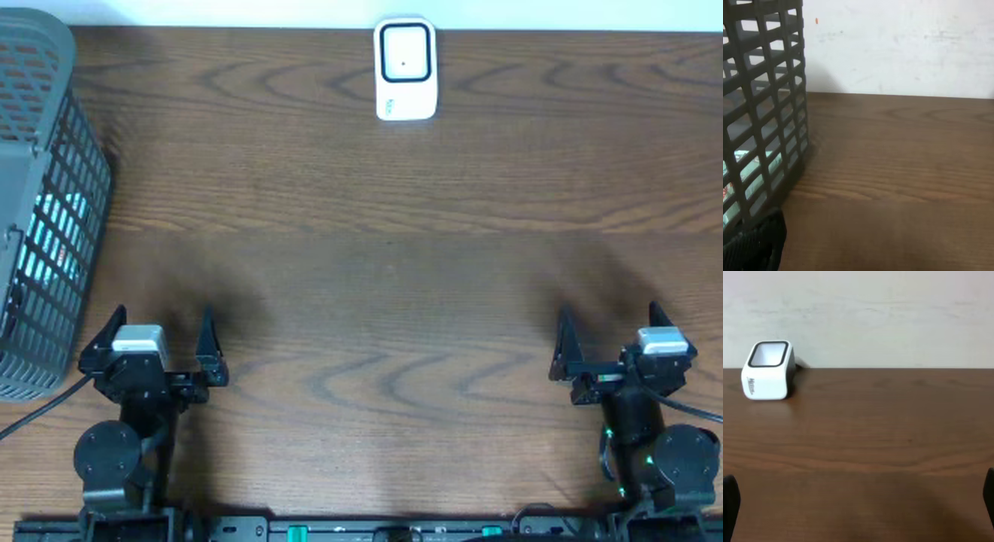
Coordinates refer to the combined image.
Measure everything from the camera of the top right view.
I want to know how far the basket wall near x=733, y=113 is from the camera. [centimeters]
Roughly 20.9 cm from the viewpoint.

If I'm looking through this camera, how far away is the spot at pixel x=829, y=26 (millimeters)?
548 mm.

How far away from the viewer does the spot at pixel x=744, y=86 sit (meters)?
Depth: 0.216 m.

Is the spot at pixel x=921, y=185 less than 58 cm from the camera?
yes

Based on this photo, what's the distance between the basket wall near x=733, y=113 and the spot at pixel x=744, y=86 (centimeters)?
Roughly 2.5 cm in a straight line.

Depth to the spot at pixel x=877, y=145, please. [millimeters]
428 mm or so.

